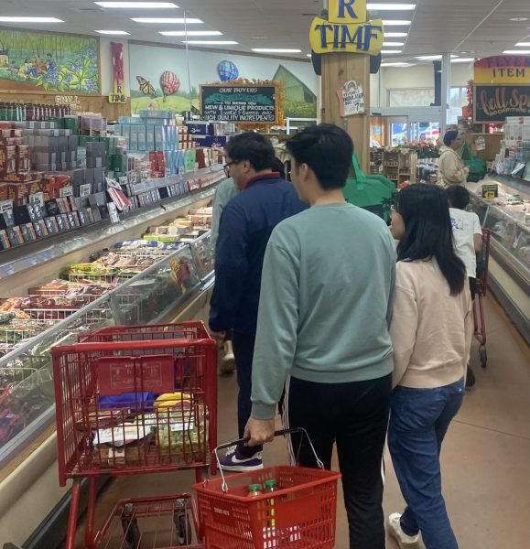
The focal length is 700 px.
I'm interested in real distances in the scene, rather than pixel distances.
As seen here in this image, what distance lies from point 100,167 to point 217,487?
3322 millimetres

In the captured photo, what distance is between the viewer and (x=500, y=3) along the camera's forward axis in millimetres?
11320

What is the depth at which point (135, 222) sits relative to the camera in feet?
19.0

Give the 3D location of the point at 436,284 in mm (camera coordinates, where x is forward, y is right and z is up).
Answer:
(2416, 590, -33)

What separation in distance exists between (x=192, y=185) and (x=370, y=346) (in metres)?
5.80

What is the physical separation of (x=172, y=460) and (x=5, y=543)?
0.64 meters

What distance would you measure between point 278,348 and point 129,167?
3969 mm

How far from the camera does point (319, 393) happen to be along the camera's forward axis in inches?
83.5

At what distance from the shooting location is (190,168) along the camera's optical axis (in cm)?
764

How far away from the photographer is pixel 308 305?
2094mm

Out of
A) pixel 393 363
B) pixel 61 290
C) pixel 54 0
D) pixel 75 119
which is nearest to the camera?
pixel 393 363

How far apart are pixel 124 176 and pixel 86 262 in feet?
3.08

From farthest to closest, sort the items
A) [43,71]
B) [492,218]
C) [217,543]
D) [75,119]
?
[43,71]
[492,218]
[75,119]
[217,543]

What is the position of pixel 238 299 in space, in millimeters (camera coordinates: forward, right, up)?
(3125, -118, -112)

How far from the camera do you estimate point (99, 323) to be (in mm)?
3637

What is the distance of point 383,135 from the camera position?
79.1 feet

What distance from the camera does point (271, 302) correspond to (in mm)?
2057

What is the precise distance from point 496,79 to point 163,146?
34.5 ft

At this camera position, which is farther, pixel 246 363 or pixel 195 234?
pixel 195 234

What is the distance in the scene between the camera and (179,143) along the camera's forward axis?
7609 mm

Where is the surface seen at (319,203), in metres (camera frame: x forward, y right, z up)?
(2.13, 0.16, 0.22)

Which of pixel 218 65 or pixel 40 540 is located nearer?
pixel 40 540

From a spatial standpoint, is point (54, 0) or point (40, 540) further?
point (54, 0)
